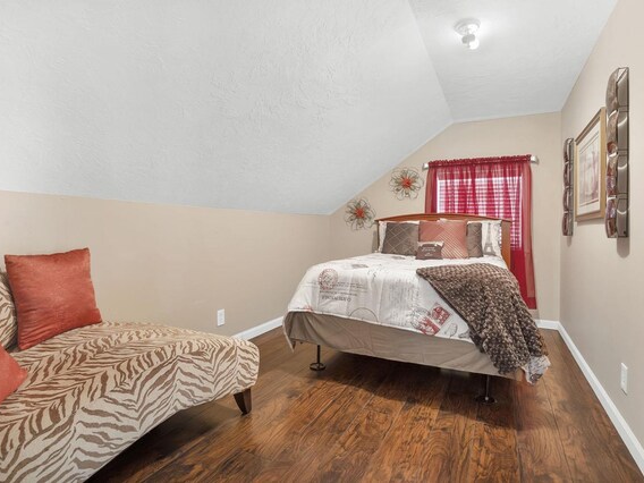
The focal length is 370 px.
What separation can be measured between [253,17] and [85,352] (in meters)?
1.62

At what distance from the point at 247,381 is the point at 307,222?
2537mm

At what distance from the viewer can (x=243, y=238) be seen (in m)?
3.29

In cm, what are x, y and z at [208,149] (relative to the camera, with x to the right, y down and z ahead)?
(-70, -57, 233)

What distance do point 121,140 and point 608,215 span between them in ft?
8.14

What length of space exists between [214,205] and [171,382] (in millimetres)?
1641

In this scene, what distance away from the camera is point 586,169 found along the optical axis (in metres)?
2.46

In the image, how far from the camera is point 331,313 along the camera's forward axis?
8.07 feet

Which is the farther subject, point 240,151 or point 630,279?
point 240,151

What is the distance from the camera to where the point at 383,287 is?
230cm

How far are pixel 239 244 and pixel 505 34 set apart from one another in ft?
8.13

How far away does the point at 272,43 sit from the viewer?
75.0 inches

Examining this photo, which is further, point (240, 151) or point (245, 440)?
point (240, 151)

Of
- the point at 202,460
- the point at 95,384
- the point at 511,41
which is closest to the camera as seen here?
the point at 95,384

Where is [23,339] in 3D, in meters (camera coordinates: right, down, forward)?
(-1.26, 0.42, 1.63)

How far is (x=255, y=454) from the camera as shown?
163cm

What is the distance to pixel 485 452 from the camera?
5.26 ft

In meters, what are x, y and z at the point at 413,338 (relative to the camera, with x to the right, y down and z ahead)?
(0.55, 0.58, 2.22)

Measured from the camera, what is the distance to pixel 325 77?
2341 millimetres

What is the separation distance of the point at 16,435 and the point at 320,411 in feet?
4.27

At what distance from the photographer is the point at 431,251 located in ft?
10.7

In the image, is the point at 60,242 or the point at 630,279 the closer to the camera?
the point at 630,279

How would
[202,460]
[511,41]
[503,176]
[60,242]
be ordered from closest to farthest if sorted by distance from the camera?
[202,460] < [60,242] < [511,41] < [503,176]
